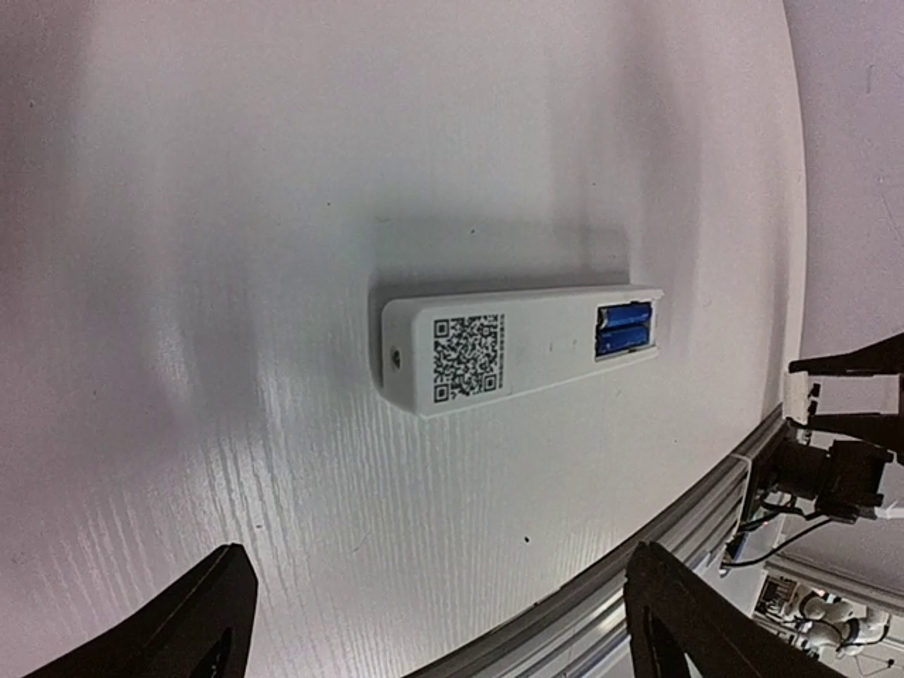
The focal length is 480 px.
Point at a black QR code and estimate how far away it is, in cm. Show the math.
Location: (469, 345)
Endpoints: (468, 317), (468, 396)
Apparent size = 396 - 317 = 79 px
True size ~ 2.6 cm
Distance = focal length * true size / apparent size = 480 * 2.6 / 79 = 15.8 cm
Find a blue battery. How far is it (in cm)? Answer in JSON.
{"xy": [619, 339], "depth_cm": 20.2}
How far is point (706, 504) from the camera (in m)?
0.347
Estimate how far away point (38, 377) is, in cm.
9.5
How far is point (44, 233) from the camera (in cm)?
9.3
